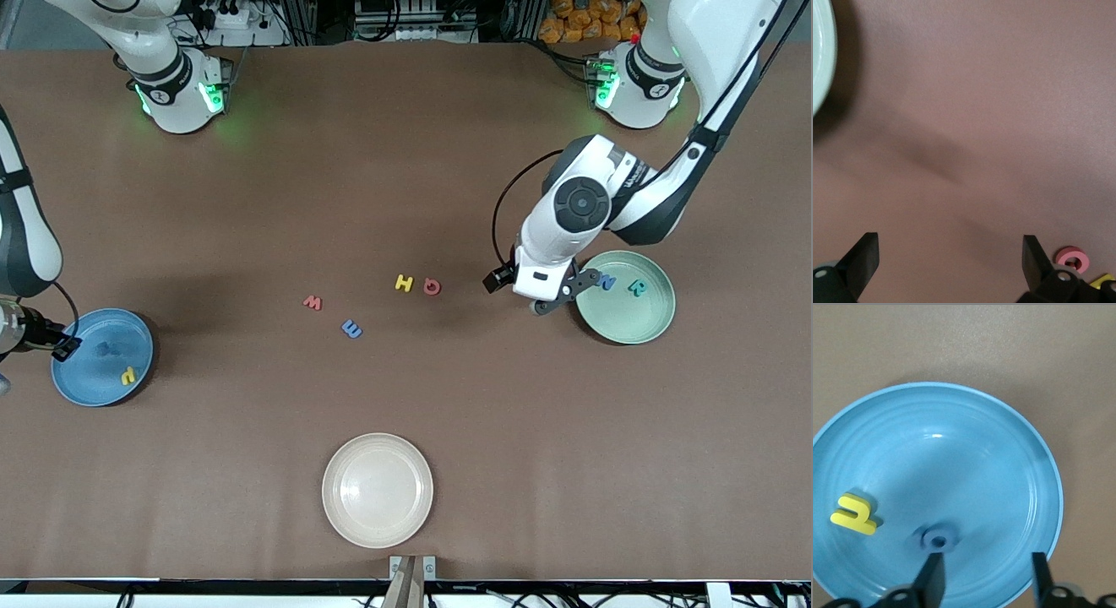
The forward offset of the blue letter @ (938, 539) from the gripper's fingertips along the gripper's pointing direction is 3.3 inches.
To be in line with the blue letter @ (938, 539), the fingertips should slide 1.8 inches left.
